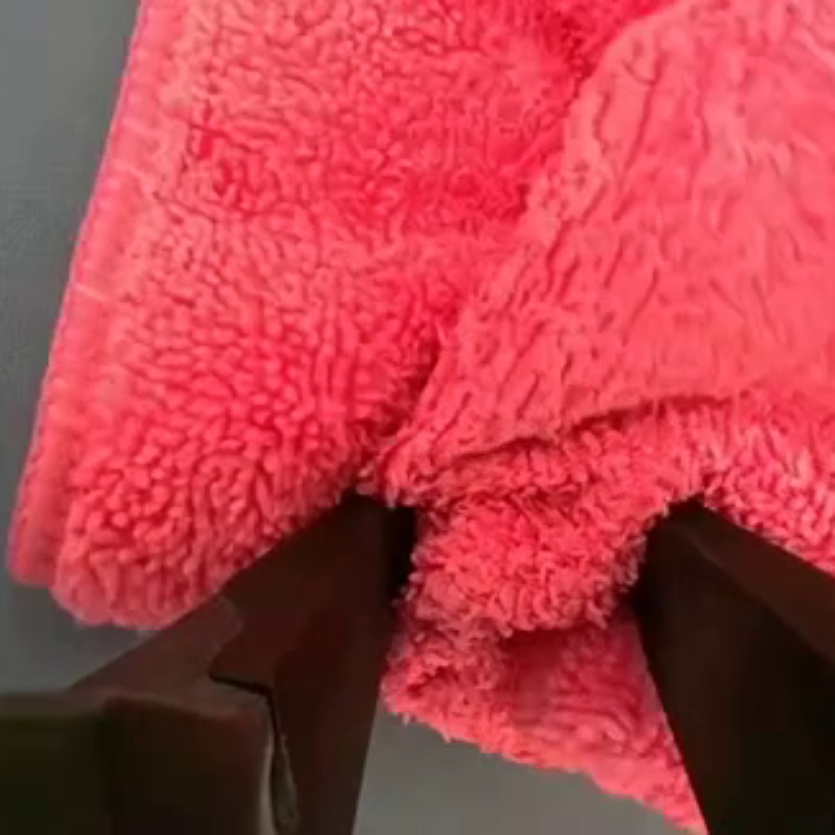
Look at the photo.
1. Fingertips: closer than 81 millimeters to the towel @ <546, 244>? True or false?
True
